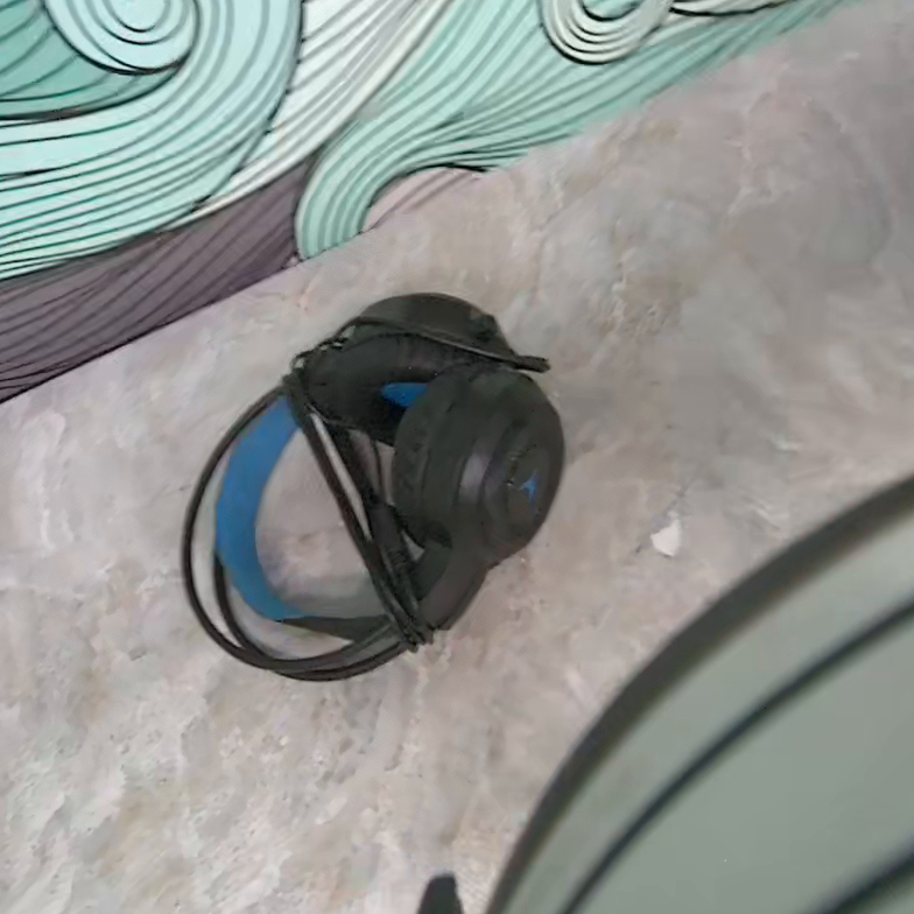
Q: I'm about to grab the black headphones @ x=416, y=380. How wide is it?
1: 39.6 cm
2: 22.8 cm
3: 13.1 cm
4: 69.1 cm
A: 2
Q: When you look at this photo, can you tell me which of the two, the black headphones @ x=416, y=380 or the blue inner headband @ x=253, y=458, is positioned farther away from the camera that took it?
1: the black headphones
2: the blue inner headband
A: 2
